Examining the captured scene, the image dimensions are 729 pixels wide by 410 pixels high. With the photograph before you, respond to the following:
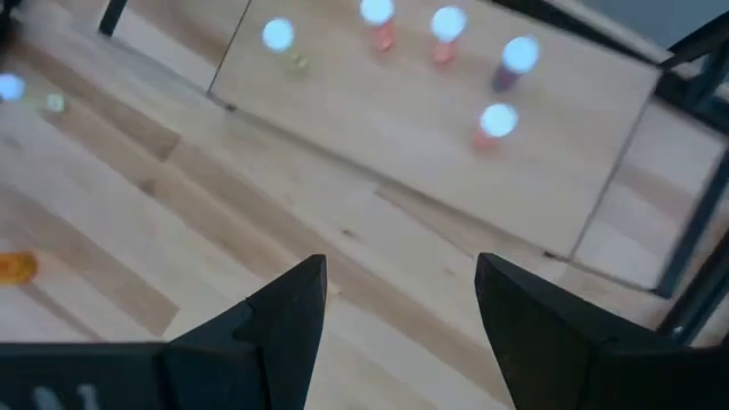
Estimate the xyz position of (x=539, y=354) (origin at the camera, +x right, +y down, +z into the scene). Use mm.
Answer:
(34, 29, 73)

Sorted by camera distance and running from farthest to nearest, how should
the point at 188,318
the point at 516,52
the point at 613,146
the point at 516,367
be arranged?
the point at 188,318 > the point at 613,146 > the point at 516,52 > the point at 516,367

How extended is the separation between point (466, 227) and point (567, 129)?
5.41 inches

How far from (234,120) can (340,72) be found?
5.80 inches

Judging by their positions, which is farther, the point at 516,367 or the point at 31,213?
the point at 31,213

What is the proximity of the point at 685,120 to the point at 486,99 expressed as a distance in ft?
0.69

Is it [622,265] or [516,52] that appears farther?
[622,265]

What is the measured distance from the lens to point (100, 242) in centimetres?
45.4

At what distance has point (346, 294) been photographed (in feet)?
1.37

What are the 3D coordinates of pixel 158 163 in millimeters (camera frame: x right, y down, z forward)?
(-255, -53, 448)

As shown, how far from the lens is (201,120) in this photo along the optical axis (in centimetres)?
44.4

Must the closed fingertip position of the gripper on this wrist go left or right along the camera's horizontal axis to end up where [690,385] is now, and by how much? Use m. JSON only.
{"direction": "right", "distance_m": 0.027}

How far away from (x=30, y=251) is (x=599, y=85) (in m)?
0.68

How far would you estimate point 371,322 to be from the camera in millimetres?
413

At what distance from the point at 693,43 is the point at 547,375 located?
0.47 m

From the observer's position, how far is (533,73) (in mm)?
354

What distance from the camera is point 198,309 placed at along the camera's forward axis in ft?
1.43

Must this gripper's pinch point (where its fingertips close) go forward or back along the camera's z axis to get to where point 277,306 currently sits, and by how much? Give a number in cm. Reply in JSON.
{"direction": "back", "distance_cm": 3.7}

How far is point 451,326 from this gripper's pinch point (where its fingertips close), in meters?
0.32

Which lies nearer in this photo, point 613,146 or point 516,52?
point 516,52

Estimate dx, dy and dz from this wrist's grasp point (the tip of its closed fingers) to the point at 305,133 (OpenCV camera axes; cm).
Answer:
(-7.5, -9.4, 27.3)

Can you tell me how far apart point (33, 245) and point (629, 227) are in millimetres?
702

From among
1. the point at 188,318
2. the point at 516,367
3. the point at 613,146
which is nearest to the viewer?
the point at 516,367

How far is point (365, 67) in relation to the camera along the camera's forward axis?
1.233 feet

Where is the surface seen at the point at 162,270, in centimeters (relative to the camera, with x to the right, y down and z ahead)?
(-24.8, 7.7, 44.4)

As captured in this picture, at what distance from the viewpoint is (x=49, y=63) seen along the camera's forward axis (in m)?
0.47

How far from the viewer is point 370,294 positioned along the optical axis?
413 millimetres
